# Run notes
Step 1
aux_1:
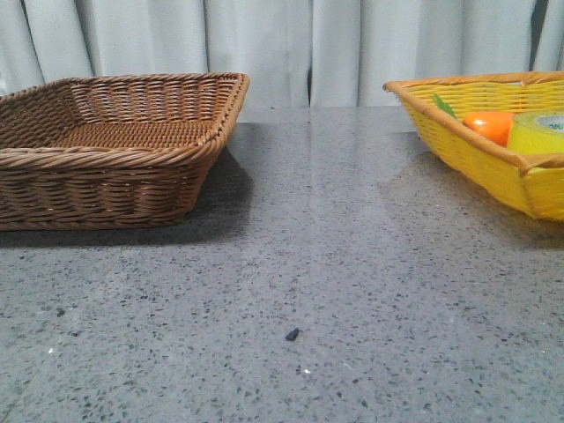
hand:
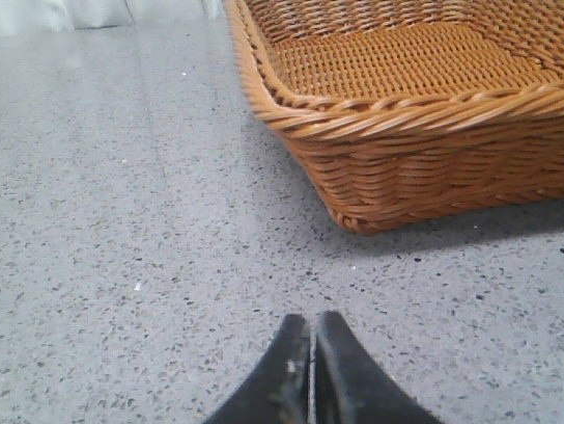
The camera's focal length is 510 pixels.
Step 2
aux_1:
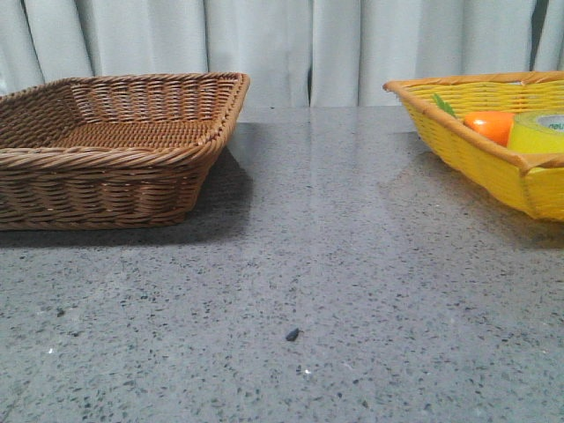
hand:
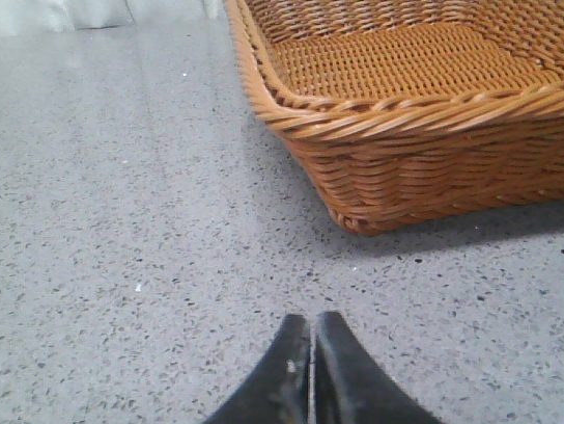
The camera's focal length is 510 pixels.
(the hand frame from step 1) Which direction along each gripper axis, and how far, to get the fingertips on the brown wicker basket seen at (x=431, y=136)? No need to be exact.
The fingertips need to go 43 mm right, 40 mm up and 74 mm forward.
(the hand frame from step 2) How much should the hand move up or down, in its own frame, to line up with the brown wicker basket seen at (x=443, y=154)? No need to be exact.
Move 32 mm up.
